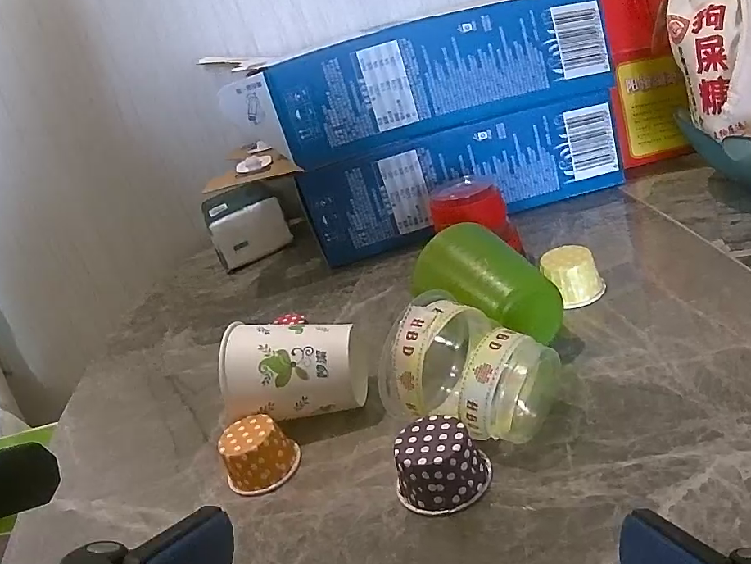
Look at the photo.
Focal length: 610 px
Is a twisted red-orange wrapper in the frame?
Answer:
No
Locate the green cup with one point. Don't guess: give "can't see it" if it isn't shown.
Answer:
(x=489, y=286)
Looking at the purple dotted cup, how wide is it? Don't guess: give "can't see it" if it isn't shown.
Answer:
Approximately 4.8cm.
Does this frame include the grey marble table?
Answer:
Yes
